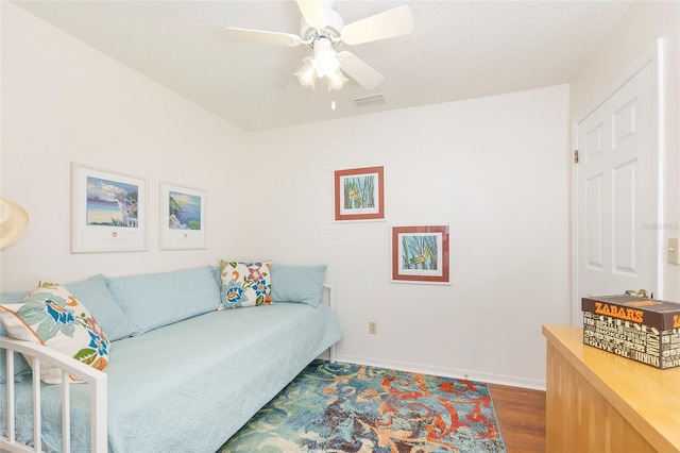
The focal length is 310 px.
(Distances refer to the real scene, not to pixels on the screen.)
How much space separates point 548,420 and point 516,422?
0.82m

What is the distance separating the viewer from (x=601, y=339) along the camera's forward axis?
3.55 ft

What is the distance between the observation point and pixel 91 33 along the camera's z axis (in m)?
1.86

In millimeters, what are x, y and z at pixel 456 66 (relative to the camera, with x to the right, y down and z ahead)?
(807, -1109, 2180)

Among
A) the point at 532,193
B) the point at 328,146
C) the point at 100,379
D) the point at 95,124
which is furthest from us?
the point at 328,146

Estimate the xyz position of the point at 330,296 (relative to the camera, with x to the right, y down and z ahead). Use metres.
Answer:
(-0.09, 0.67, 3.04)

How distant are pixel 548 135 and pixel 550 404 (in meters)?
2.01

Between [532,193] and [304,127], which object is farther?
[304,127]

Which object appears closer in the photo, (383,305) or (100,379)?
(100,379)

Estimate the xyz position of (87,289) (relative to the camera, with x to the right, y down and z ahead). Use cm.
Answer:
(-144, 36, 180)

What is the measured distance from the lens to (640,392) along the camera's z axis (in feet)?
2.58

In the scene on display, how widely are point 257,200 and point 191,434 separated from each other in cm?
240

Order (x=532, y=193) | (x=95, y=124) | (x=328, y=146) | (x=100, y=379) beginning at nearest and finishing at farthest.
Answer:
(x=100, y=379) → (x=95, y=124) → (x=532, y=193) → (x=328, y=146)

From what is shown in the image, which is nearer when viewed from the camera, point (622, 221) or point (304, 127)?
point (622, 221)

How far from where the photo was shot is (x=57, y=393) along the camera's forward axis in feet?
3.90

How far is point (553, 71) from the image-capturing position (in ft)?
7.39

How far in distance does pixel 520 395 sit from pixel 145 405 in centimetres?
249

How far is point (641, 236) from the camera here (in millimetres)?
1522

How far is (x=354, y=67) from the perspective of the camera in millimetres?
1751

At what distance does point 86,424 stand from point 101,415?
14cm

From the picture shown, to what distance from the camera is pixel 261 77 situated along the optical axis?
7.62ft

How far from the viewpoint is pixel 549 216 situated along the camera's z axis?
8.13ft

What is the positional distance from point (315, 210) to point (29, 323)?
2240 mm
